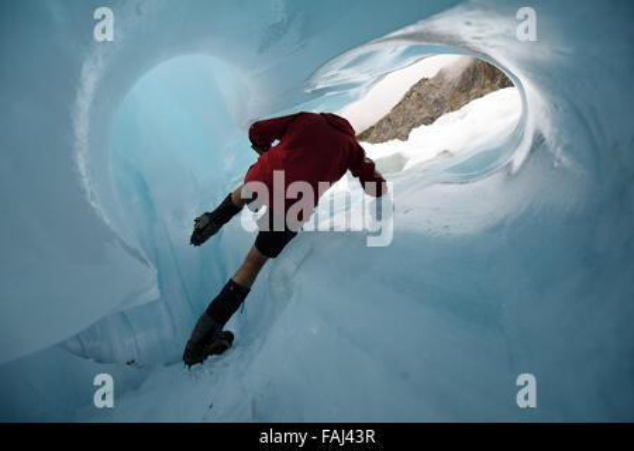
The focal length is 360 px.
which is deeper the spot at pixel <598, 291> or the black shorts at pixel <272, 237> It's the black shorts at pixel <272, 237>.
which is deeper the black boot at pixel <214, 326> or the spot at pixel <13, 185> It's the black boot at pixel <214, 326>.
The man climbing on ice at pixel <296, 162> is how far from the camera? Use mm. 1669 millimeters.
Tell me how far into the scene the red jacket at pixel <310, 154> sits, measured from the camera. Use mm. It's roughly 1674 millimeters from the lens.
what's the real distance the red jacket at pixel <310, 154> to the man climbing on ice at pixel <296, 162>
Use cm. Close to 7.7 centimeters.
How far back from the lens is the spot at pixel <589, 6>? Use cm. 128.3 centimeters or so.
